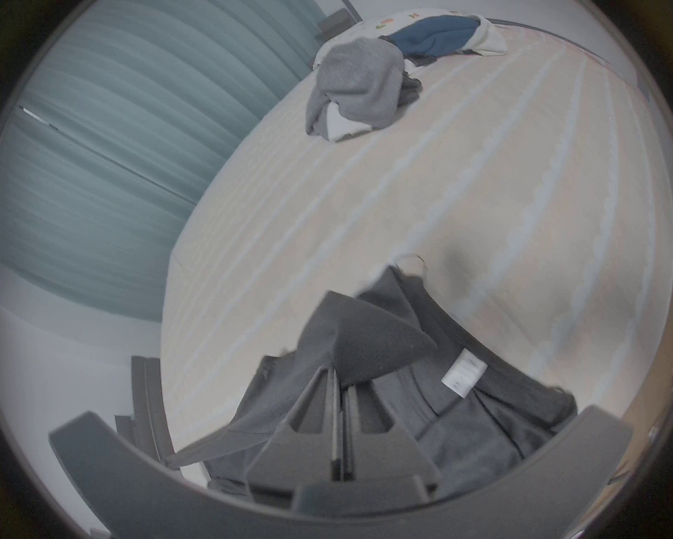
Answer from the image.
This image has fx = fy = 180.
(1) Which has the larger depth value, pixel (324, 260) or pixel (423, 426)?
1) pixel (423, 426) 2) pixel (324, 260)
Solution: 2)
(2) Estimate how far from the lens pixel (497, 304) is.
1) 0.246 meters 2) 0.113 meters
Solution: 2)
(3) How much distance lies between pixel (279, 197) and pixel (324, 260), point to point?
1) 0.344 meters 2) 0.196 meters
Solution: 2)
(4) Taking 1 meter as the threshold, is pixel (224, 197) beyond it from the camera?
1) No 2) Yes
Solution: 1)
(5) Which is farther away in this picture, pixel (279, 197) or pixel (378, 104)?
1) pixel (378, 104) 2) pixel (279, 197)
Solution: 2)
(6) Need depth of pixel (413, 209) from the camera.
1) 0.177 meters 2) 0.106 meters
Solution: 1)
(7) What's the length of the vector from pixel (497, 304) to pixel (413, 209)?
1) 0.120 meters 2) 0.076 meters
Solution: 1)
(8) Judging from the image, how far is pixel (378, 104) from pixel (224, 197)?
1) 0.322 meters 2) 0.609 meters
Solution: 2)
